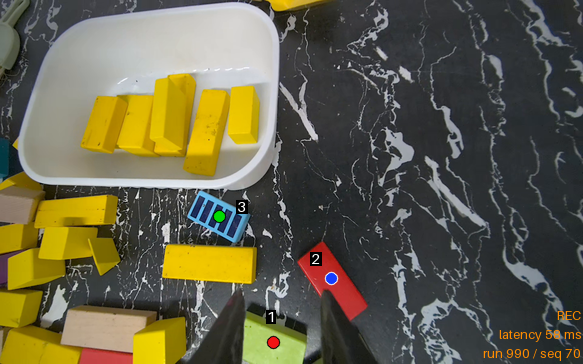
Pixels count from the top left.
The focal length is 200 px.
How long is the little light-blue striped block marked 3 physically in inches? about 2.3 inches
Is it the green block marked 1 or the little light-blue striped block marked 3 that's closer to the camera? the green block
